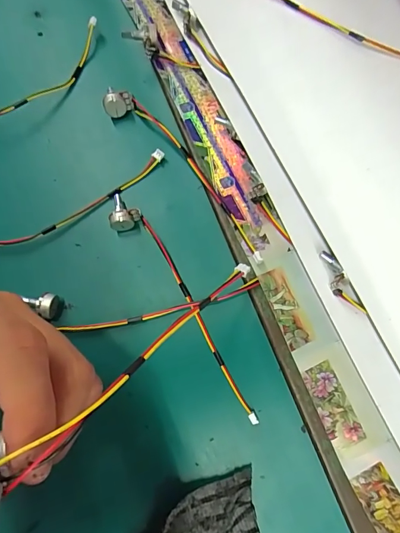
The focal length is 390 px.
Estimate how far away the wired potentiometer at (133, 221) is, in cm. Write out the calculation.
Edge pixels: (111, 213), (258, 420)
True span ~ 16.8 cm
Apparent span = sqrt((258 - 111)**2 + (420 - 213)**2) = 254 px
Distance from the camera = focal length * true span / apparent span = 390 * 16.8 / 254 = 25.8 cm
